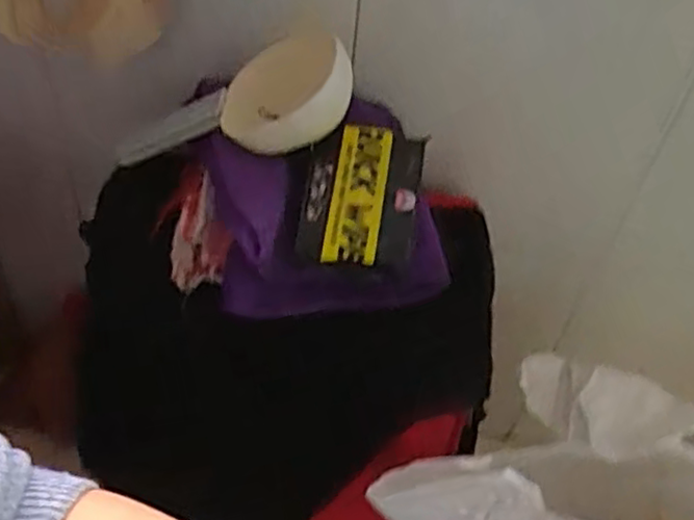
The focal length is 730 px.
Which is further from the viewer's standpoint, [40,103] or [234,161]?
[40,103]

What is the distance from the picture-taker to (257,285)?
47.6cm

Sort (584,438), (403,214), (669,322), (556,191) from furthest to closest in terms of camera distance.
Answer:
(669,322) > (556,191) > (584,438) > (403,214)

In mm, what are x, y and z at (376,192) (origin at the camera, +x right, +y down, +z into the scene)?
(19, -45, 485)

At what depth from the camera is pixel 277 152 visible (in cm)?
48.7

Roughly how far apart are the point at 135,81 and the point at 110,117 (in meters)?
0.06

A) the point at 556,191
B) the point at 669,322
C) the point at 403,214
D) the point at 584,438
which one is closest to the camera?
the point at 403,214

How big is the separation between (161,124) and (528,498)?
14.23 inches

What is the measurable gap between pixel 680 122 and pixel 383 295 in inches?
11.11

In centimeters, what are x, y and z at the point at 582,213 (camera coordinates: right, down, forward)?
(21.4, -4.2, 66.1)

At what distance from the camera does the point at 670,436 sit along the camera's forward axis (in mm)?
516

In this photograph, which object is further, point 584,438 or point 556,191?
point 556,191

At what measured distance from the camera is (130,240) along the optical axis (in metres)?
0.55

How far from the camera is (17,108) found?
0.69 metres

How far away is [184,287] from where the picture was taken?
0.51 metres

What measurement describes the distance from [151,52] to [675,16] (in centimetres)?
41.5

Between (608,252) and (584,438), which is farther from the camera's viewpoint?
(608,252)

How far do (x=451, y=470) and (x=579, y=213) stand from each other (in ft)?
0.97

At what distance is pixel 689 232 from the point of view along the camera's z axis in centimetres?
65.7

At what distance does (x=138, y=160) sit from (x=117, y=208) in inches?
1.63

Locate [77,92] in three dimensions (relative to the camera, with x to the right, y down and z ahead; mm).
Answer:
(-242, -151, 653)

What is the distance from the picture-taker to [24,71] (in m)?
0.64

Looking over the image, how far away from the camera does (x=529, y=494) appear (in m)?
0.46
